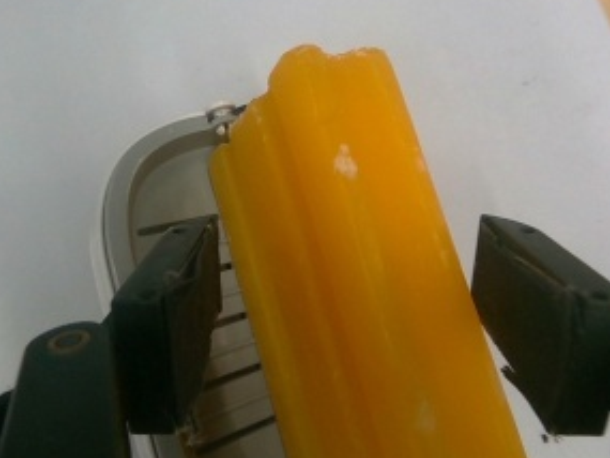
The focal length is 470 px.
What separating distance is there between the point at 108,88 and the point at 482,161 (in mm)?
162

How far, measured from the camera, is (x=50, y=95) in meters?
0.188

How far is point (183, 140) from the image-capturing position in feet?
0.562

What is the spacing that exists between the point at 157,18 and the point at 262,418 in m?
0.168

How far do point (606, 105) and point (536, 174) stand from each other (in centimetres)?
5.2

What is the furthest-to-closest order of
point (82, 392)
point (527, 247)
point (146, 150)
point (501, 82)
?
point (501, 82) > point (146, 150) > point (527, 247) > point (82, 392)

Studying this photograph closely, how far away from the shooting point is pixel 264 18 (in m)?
0.203

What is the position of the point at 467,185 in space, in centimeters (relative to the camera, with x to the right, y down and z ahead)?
(7.0, -1.9, 20.0)

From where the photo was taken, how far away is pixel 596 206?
20.5cm

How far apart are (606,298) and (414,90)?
0.155m

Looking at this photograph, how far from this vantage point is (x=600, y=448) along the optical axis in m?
0.186

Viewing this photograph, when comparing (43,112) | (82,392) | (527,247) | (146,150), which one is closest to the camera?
(82,392)

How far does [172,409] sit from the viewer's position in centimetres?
7.3

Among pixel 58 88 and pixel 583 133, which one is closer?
pixel 58 88

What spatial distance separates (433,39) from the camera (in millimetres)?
210

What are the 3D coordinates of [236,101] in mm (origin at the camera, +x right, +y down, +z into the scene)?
(-29, -54, 195)

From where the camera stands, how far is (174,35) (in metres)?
0.198

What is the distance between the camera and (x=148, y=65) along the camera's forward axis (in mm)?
194

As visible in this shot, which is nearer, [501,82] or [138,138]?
[138,138]

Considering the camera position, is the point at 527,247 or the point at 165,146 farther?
the point at 165,146

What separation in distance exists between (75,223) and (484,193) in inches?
6.62

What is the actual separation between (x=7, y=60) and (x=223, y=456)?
0.176m

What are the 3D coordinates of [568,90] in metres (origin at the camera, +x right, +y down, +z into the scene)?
(0.122, -0.064, 0.213)
